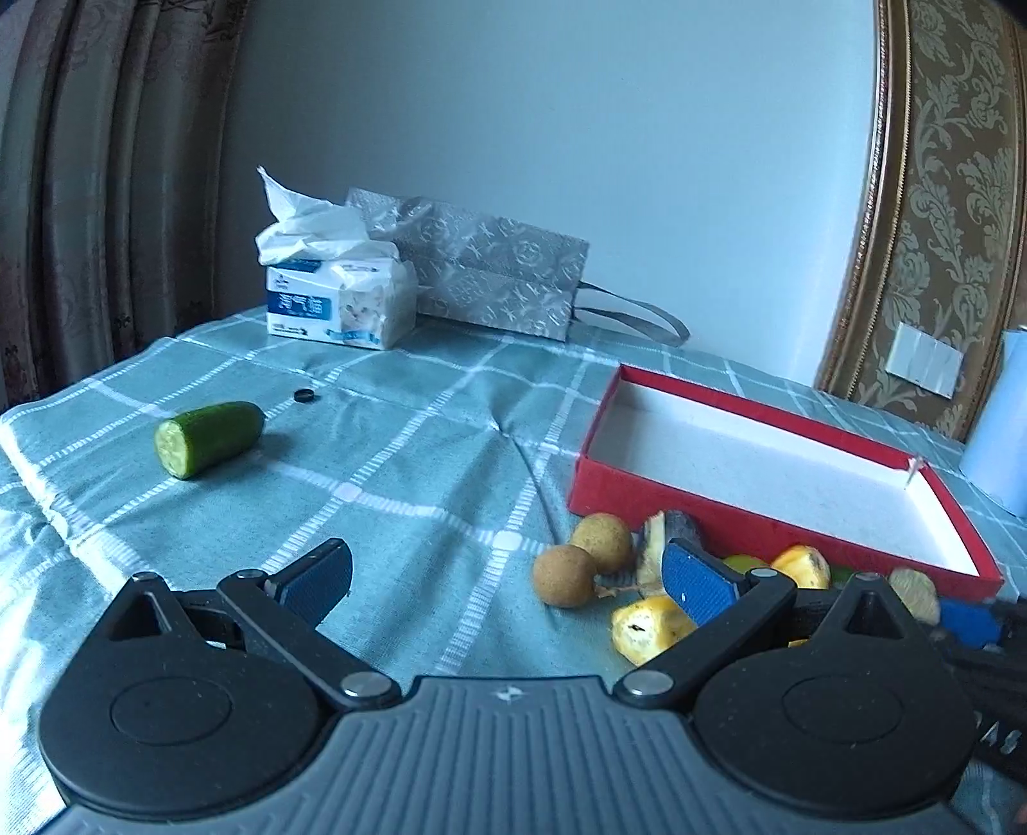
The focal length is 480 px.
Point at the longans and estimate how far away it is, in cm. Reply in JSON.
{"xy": [565, 575], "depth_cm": 18.3}
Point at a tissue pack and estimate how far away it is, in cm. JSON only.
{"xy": [337, 301], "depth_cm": 40.4}
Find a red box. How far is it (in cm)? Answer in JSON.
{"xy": [642, 492], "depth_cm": 23.4}
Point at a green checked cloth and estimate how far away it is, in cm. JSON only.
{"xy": [386, 449], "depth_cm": 28.3}
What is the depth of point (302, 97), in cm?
73.6
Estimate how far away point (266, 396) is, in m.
0.314
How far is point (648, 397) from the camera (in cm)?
40.2
